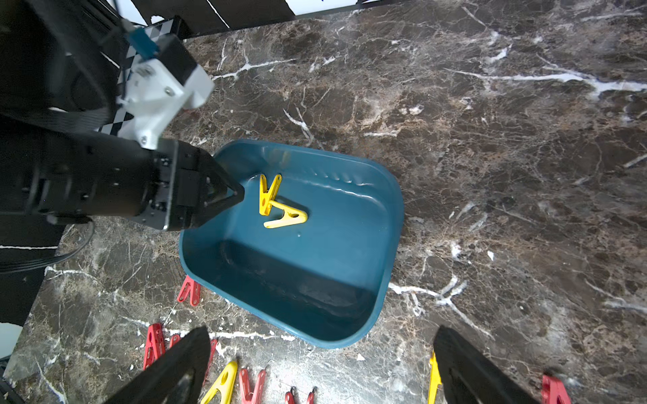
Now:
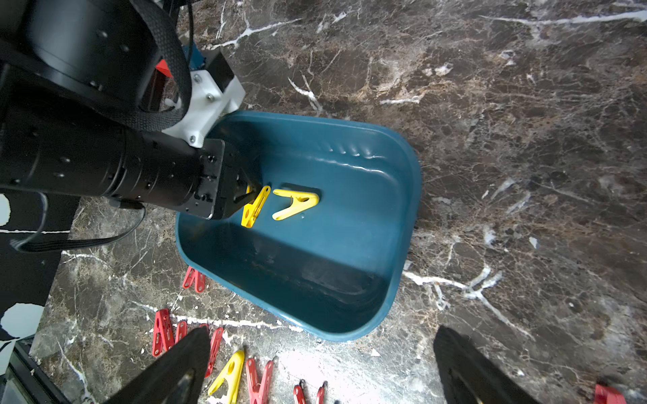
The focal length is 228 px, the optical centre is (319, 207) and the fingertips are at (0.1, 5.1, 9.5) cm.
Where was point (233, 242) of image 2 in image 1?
[230, 257]
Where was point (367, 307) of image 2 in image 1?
[357, 318]
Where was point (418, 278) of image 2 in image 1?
[397, 288]
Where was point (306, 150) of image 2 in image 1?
[303, 175]
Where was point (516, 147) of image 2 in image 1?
[475, 176]
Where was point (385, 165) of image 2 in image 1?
[372, 191]
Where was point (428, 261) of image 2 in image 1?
[406, 272]
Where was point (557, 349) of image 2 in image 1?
[512, 346]
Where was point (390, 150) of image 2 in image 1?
[372, 177]
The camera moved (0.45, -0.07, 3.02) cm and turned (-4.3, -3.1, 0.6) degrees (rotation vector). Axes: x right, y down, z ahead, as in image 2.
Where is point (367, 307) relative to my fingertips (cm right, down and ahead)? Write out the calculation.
In image 1: (357, 318)
Lens distortion: small
With the camera's turn undone = (357, 318) rotated by (4.3, 3.1, -0.6) degrees = (369, 298)
Disparity in y = 298 - 307 = -9 px, too small to triangulate
Depth ≈ 21.8 cm
Right of the camera ≈ 4.5 cm
Down from the camera ≈ 8.9 cm
From the fingertips = (right, down, depth) - fingertips = (4.5, 8.9, 21.8) - (0.1, 5.1, 9.5) = (4.4, 3.8, 12.3) cm
If I closed now, would that point be between the fingertips? no
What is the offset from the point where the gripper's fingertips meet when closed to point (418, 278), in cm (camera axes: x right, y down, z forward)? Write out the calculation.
In image 1: (397, 288)
Lens distortion: small
With the camera's turn undone = (397, 288) rotated by (4.3, 3.1, -0.6) degrees = (410, 270)
Disparity in x = 410 - 418 = -8 px, too small to triangulate
Depth ≈ 21.5 cm
Right of the camera ≈ 9.3 cm
Down from the camera ≈ 6.3 cm
From the fingertips = (right, down, depth) - fingertips = (9.3, 6.3, 21.5) - (0.1, 5.1, 9.5) = (9.2, 1.2, 12.0) cm
If I closed now, would that point be between the fingertips? no
